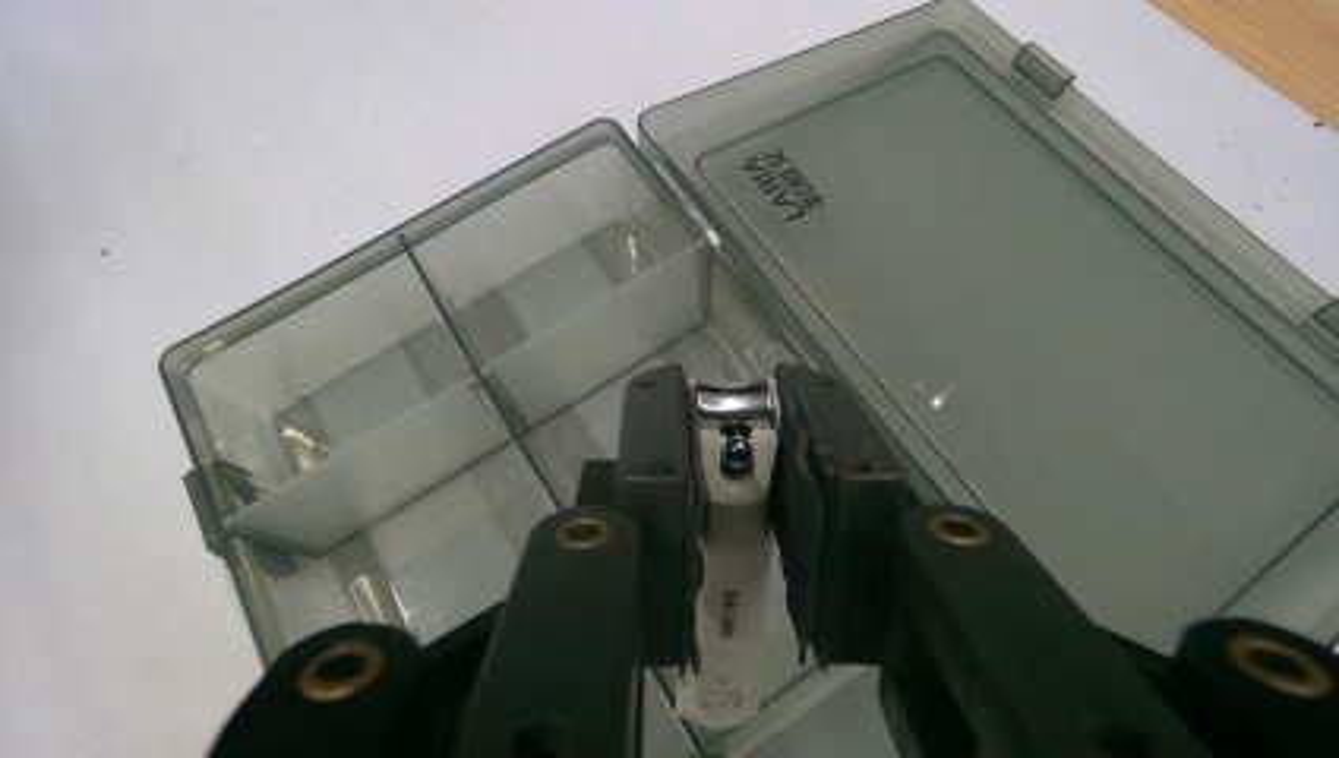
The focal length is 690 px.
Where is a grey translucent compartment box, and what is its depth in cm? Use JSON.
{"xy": [885, 216], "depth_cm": 21.0}
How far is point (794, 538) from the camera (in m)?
0.086
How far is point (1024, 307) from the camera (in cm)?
19.8
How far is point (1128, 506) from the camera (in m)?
0.175
